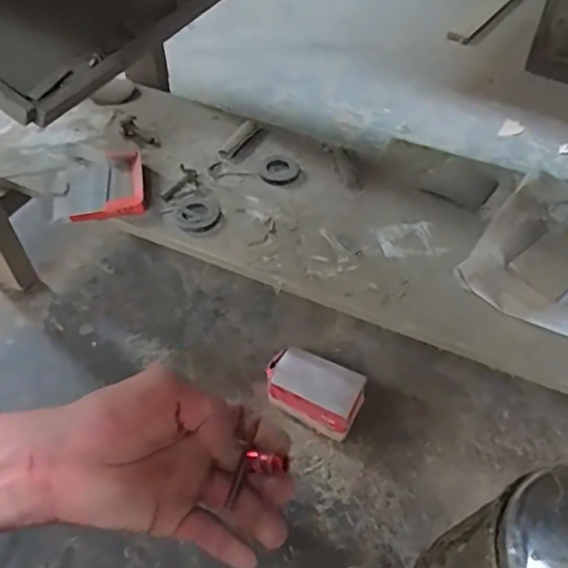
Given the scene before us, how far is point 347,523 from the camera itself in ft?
2.17

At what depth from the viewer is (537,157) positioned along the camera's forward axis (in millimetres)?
1208

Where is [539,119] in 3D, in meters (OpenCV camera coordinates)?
(0.623, -0.402, 1.293)

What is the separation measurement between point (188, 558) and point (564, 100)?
134.1cm

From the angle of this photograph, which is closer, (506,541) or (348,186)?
(506,541)

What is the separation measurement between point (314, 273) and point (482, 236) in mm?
254

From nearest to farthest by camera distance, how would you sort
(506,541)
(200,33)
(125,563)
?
1. (506,541)
2. (125,563)
3. (200,33)

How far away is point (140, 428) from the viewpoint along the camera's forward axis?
0.29m

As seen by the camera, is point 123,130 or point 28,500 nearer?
point 28,500

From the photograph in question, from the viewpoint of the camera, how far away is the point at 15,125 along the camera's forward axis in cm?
93.0

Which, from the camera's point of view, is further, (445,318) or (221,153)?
(221,153)

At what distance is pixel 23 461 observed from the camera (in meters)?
0.29

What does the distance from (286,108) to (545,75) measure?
70.4 cm

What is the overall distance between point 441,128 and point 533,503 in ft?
3.93

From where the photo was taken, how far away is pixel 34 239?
3.296ft

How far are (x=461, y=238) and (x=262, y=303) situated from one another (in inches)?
13.13

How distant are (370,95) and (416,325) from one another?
85.6 cm

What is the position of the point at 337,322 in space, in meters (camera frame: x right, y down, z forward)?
(0.088, 0.064, 0.875)

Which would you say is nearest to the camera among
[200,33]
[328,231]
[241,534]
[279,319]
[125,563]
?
[241,534]

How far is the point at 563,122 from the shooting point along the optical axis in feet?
4.21

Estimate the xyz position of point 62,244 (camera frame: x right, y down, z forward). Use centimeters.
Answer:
(-41.8, -7.5, 99.6)

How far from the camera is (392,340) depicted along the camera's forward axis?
84.4 centimetres

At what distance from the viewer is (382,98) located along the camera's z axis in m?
1.33
